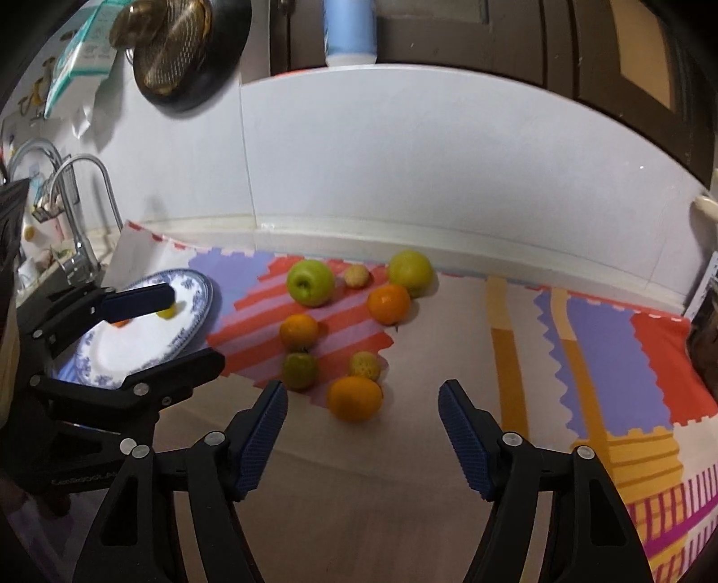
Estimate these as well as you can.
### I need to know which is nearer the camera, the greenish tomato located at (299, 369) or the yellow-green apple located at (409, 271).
greenish tomato

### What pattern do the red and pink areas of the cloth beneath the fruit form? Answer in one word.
Stripes

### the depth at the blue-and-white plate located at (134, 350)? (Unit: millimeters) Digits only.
226

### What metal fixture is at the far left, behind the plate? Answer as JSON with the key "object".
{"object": "faucet"}

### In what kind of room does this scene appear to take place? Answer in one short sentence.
It appears to be a kitchen.

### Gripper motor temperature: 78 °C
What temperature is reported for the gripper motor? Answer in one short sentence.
The gripper motor temperature is 78 °C.

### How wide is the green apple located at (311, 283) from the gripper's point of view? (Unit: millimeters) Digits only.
51

